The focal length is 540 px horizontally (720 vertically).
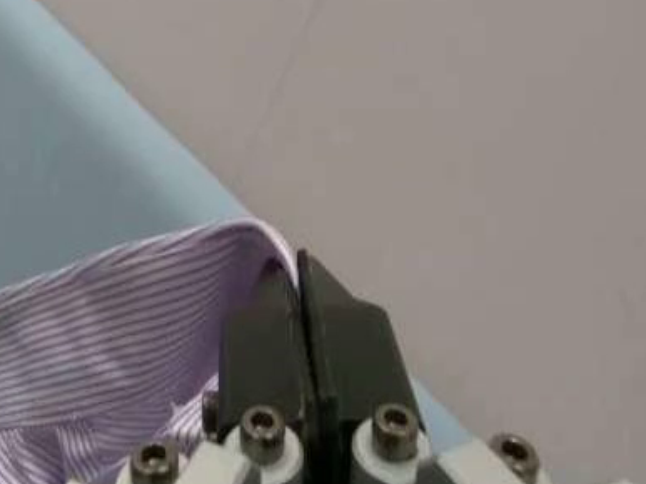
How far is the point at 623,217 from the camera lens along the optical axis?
1.918 ft

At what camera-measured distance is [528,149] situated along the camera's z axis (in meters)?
0.612

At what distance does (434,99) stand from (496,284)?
0.168 meters

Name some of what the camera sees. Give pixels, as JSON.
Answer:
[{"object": "shirt", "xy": [12, 361]}]

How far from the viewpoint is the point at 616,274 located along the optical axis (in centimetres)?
58.5

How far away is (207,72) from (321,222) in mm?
224

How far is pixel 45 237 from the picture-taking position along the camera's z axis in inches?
25.47

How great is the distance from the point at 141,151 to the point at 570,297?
48.3 cm

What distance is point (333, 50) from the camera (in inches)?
26.75

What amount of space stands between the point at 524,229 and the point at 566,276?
0.176 ft

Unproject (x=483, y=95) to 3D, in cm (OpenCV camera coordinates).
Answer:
(16.8, -11.6, 62.7)

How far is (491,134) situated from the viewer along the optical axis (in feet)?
2.047

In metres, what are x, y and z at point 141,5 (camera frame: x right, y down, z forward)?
(-0.263, -0.255, 0.768)

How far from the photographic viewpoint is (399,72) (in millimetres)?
654

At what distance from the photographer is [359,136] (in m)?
0.667
